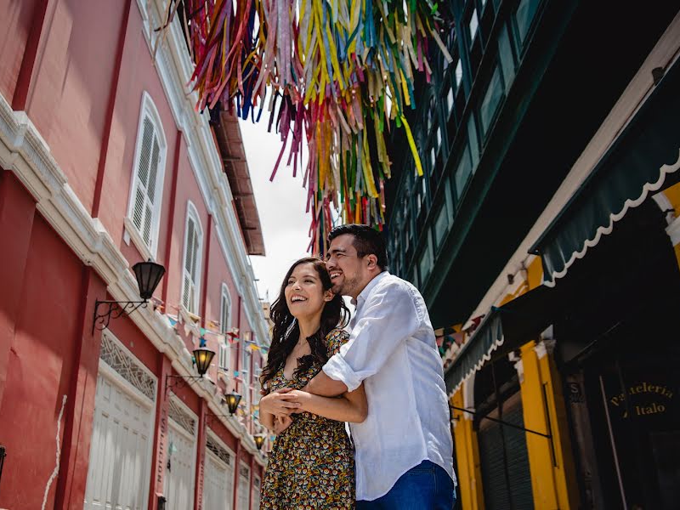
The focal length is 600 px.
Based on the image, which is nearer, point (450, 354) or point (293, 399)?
point (293, 399)

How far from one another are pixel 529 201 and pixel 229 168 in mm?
12459

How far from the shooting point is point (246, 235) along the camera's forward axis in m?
22.9

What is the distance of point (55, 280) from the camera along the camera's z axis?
6339 millimetres

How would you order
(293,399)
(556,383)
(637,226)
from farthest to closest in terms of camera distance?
(556,383) > (637,226) > (293,399)

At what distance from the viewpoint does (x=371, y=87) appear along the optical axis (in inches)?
117

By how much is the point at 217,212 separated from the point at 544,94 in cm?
1231

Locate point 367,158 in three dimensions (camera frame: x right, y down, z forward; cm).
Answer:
(15, -52, 321)

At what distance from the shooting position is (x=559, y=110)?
18.2ft

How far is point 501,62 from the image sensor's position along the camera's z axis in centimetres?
648

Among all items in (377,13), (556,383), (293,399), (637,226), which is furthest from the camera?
(556,383)

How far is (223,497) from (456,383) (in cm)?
1157

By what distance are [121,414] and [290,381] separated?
22.9ft

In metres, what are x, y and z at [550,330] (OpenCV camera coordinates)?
(2.53, 0.90, 7.20)

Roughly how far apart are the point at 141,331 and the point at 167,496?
133 inches

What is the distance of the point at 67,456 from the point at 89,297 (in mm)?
1806

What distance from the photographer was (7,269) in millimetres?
5119

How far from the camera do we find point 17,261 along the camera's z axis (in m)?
5.30

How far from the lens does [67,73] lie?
664 centimetres

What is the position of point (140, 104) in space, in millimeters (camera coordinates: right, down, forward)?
(-3150, -2371, 9491)

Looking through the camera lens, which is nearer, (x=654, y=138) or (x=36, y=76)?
(x=654, y=138)

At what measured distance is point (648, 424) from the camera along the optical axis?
5.94 meters

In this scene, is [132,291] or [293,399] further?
[132,291]
